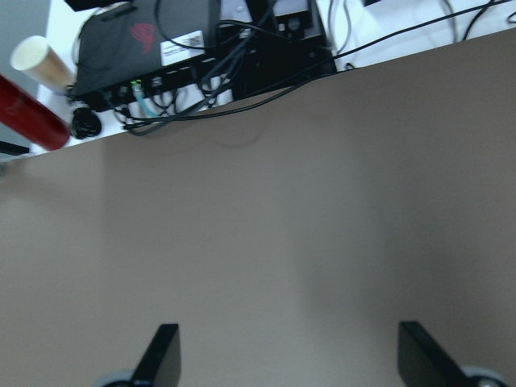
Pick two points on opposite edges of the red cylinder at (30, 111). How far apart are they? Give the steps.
Real size ~ 6.1 cm
Edge pixels: (16, 131), (38, 101)
Size in pixels = sqrt((38 - 16)**2 + (131 - 101)**2) = 37 px
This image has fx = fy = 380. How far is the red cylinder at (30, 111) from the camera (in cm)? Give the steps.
Depth = focal length * real size / size in pixels = 380 * 6.1 / 37 = 62.6 cm
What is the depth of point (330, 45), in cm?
60.1
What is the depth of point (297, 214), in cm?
44.0
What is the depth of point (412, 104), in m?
0.479
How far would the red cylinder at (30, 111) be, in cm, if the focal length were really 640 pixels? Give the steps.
Depth = focal length * real size / size in pixels = 640 * 6.1 / 37 = 105.5 cm
